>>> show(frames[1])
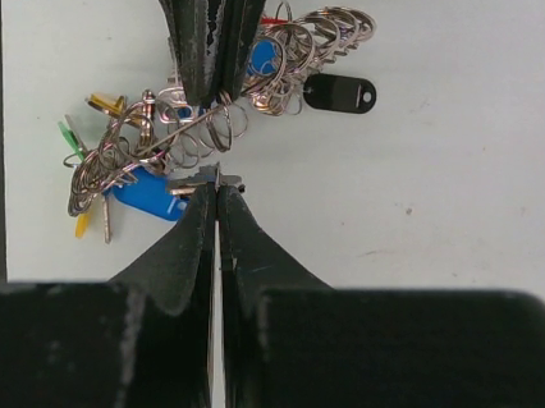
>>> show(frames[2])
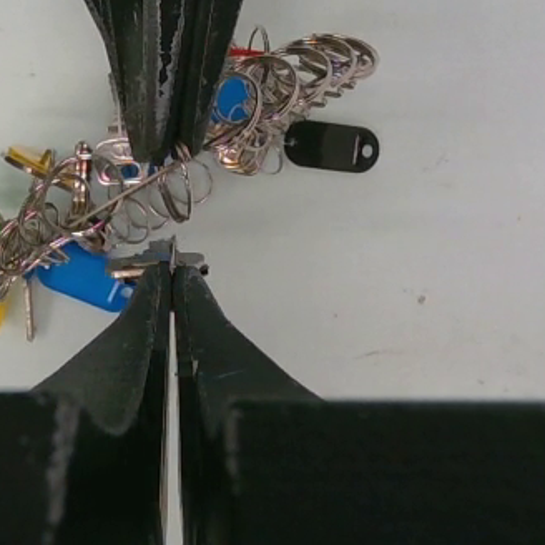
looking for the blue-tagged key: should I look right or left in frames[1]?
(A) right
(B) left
B
